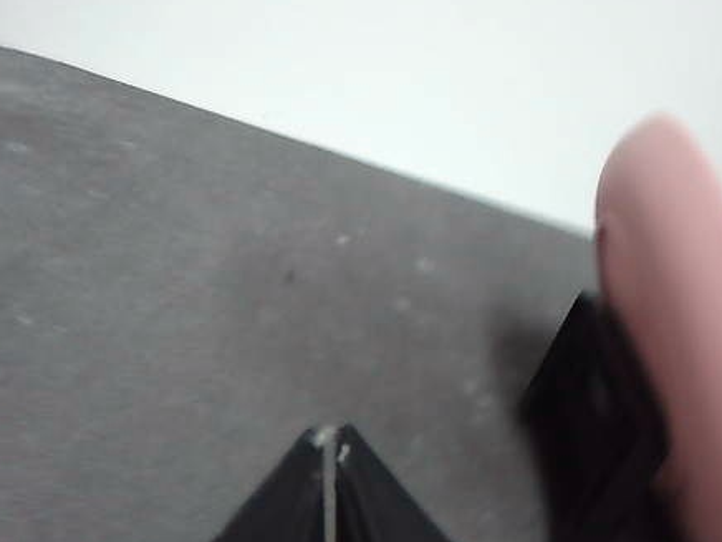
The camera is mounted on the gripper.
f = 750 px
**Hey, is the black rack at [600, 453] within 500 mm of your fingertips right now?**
Yes.

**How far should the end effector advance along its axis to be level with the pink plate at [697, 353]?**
0.126 m.

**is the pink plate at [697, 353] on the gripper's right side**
Yes.

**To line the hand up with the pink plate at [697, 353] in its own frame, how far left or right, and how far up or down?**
0.124 m right and 0.045 m down.

